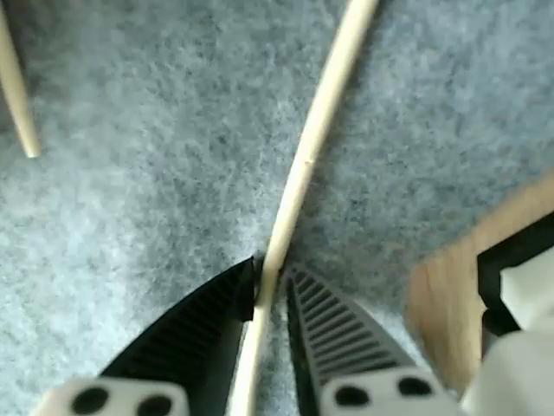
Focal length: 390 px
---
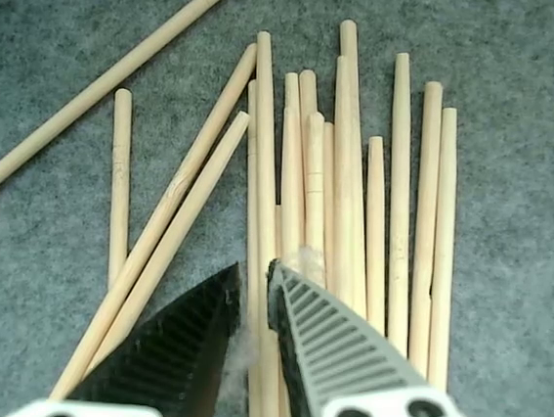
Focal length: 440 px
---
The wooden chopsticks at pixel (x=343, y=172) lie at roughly 0.135 m from the camera.
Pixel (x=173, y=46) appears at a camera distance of 0.145 m.
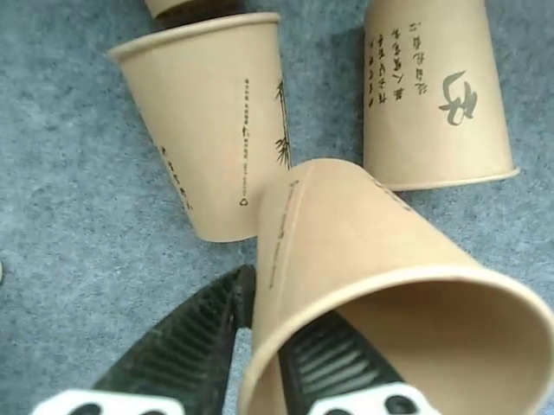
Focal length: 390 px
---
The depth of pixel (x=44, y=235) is 0.228 m.
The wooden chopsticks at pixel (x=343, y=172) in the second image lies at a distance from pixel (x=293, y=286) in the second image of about 0.040 m.
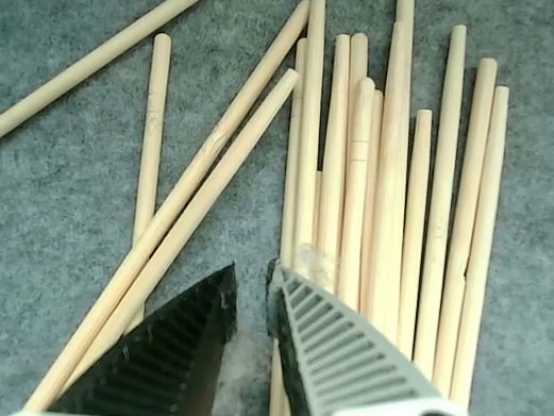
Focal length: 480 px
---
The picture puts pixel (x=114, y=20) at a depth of 0.147 m.
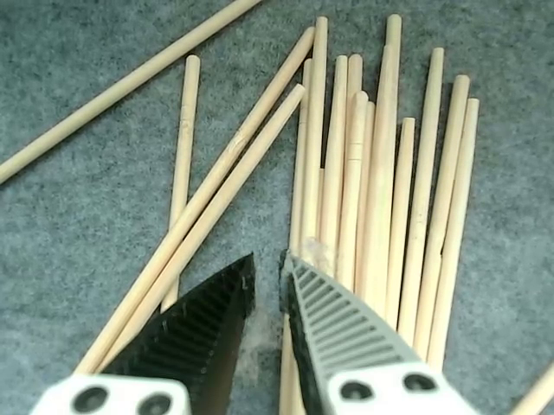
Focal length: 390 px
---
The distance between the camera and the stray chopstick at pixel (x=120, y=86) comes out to 0.143 m.
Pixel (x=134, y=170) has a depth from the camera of 0.144 m.
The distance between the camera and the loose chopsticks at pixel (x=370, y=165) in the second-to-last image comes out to 0.141 m.
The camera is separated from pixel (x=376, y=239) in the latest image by 0.137 m.
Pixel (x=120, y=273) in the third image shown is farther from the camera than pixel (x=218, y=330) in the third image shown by 0.136 m.
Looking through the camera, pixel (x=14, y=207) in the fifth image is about 0.142 m away.
